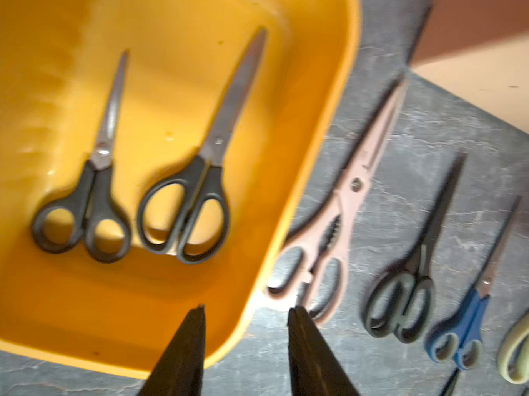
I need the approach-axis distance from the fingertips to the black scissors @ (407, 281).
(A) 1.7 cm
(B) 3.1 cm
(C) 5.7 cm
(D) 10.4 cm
D
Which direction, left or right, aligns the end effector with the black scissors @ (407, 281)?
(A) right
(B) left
A
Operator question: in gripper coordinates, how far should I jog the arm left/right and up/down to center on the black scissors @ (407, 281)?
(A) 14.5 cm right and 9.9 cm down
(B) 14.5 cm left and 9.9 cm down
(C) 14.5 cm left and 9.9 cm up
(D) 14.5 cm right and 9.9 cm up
A
